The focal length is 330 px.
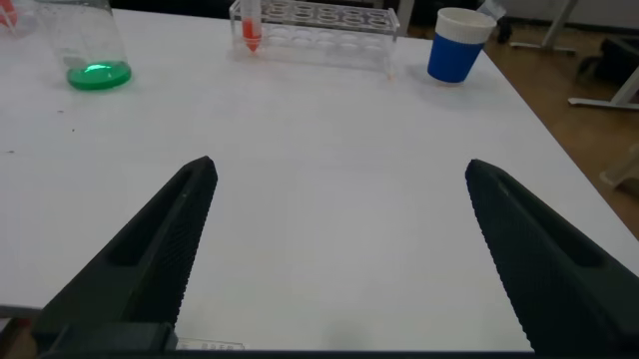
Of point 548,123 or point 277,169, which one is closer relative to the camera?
point 277,169

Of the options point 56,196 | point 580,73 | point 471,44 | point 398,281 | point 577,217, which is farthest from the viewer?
point 580,73

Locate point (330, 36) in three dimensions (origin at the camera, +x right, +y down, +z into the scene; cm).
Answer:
(2.2, -22.4, 49.4)

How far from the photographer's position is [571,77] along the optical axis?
230.3 centimetres

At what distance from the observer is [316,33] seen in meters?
0.497

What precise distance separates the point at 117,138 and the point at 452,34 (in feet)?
1.415

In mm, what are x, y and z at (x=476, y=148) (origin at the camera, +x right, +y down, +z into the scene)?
(188, -41, 379)

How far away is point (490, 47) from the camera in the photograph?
2.580 meters

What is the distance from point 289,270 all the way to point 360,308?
0.195 ft

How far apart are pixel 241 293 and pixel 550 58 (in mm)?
3152

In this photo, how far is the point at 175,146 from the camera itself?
33.8 cm

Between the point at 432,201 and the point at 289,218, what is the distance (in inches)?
5.45

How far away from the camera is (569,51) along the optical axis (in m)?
2.644

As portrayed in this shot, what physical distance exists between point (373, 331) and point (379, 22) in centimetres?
43.7

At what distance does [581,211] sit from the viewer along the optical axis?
31.5 cm

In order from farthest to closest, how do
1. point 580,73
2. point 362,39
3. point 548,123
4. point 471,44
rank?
1. point 580,73
2. point 548,123
3. point 362,39
4. point 471,44

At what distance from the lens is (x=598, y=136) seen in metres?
1.765

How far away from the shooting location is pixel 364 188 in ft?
1.033

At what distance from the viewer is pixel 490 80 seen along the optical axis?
51.3cm

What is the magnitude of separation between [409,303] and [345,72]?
1.201 ft

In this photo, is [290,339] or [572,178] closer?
[290,339]

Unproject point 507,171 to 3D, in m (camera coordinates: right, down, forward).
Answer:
(0.209, -0.013, 0.353)

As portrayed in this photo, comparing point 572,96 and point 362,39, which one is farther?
point 572,96
